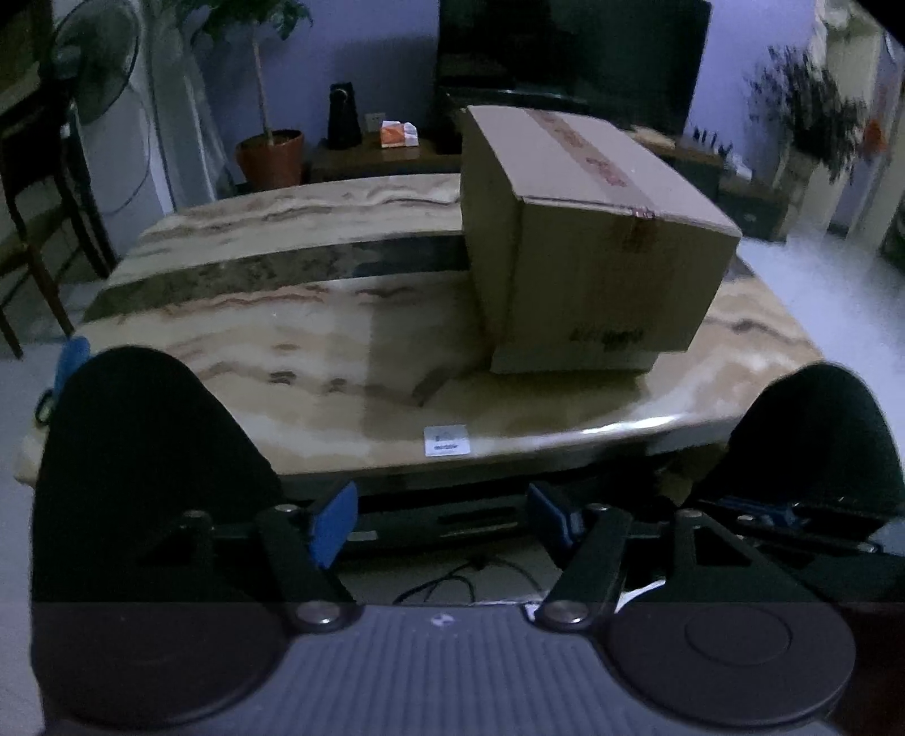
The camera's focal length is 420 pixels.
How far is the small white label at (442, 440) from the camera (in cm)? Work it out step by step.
Physical span ≈ 4.4 cm
Edges: (424, 442), (469, 439)
Span in the image = √((469 − 424)² + (442 − 439)²) = 45 px
Distance from the camera = focal length × physical span ÷ span in the image = 420 × 4.4 ÷ 45 = 41.1 cm
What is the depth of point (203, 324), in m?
0.512
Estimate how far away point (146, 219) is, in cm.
114.0
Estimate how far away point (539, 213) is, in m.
0.288
